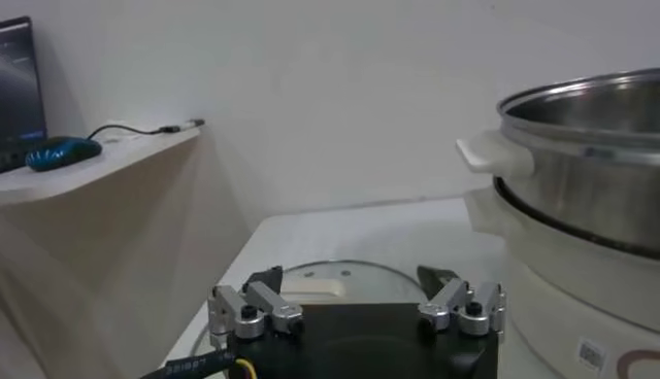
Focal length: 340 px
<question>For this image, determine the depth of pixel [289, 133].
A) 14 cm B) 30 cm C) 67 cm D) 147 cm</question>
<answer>C) 67 cm</answer>
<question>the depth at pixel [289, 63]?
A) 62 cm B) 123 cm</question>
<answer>A) 62 cm</answer>
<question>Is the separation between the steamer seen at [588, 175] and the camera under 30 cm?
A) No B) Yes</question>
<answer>B) Yes</answer>
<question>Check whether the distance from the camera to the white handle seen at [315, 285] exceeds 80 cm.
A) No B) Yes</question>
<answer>A) No</answer>
